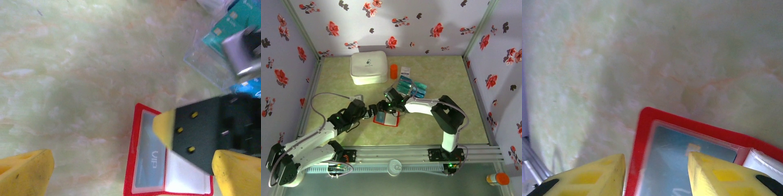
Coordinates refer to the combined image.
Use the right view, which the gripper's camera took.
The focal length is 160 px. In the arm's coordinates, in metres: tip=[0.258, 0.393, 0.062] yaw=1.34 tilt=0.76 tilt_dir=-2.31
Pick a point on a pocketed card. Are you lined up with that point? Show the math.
Pocketed card: at (677, 151)
Going straight down, the gripper lands at: (678, 147)
Error right in the picture: about -0.001 m
Error up in the picture: about -0.003 m
Picture right, in the arm's axes = (cos(yaw), sin(yaw)) = (cos(1.34), sin(1.34)) = (0.229, 0.973)
Picture up, in the arm's axes = (-sin(yaw), cos(yaw)) = (-0.973, 0.229)
Move = error right * picture right + error up * picture up = -0.001 * (0.229, 0.973) + (-0.003) * (-0.973, 0.229) = (0.003, -0.002) m
Target = tip + move = (0.258, 0.393) + (0.003, -0.002) = (0.261, 0.391) m
Distance to move = sqrt(0.003^2 + (-0.002)^2) = 0.004 m
Lined up (within 0.02 m)? 0.004 < 0.02, so yes
